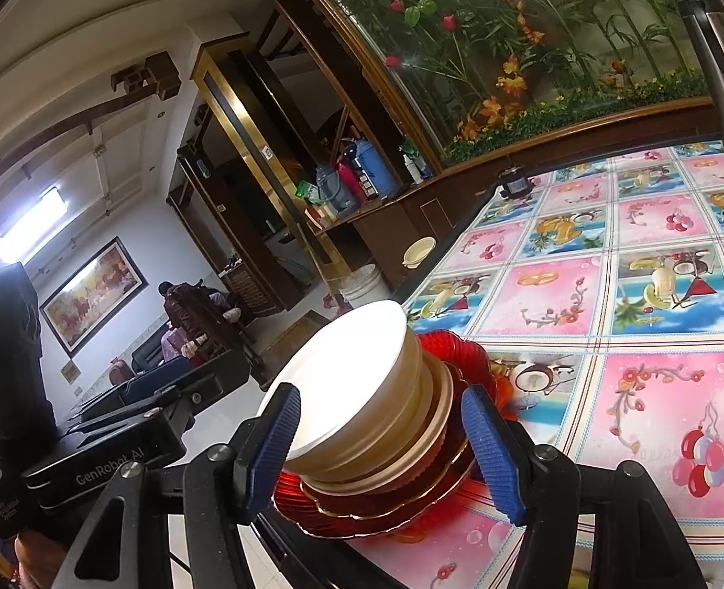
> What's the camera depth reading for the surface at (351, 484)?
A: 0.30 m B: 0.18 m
B: 0.18 m
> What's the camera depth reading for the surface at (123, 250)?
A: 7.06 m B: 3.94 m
B: 3.94 m
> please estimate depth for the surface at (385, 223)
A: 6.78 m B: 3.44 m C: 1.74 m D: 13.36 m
C: 1.74 m
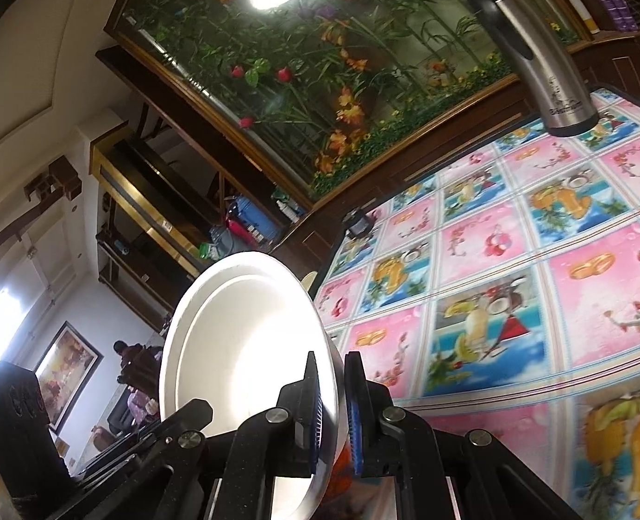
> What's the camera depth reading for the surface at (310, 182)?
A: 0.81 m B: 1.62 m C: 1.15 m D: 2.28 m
B: 1.62 m
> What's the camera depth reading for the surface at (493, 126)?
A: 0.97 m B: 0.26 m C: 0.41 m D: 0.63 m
A: 0.97 m
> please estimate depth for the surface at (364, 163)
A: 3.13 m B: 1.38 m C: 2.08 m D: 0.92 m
B: 1.38 m
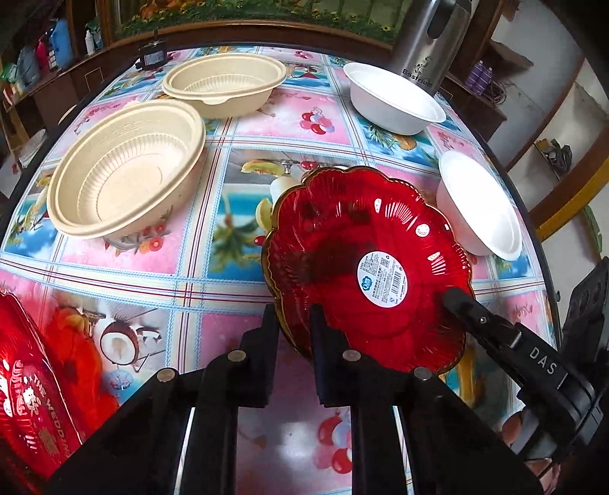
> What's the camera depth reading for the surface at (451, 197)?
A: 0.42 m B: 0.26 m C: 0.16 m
C: 0.16 m
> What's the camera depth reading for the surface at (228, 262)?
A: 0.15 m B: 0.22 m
A: 0.15 m
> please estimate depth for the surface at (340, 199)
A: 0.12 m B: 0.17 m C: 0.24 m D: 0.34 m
B: 0.17 m
